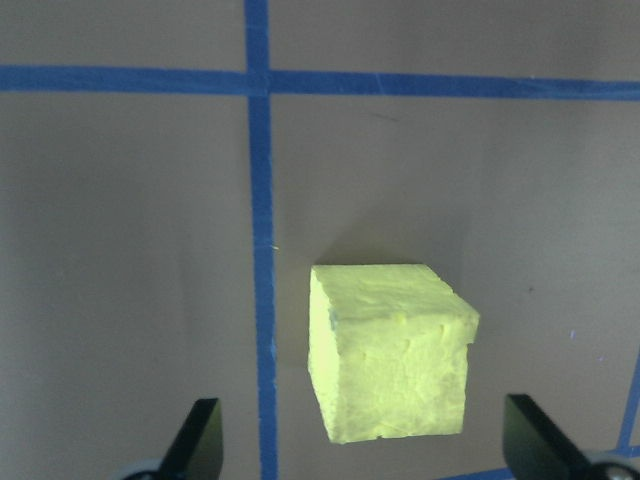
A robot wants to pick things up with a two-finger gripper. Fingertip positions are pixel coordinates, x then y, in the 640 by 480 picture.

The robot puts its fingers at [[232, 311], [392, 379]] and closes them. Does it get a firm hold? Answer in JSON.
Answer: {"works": false, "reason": "finger_hits_object"}

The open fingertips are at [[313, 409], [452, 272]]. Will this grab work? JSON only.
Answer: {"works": true}

